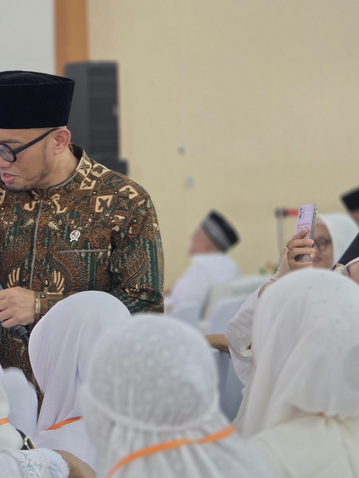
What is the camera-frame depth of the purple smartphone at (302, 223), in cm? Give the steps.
Edge pixels: (308, 204), (301, 262)
True size across the view ≈ 15.0 cm
Apparent size = √((308 - 301)² + (262 - 204)²) = 58 px
Focal length ≈ 2120 px
Distance from the camera = focal length × true size / apparent size = 2120 × 15.0 / 58 = 548.3 cm
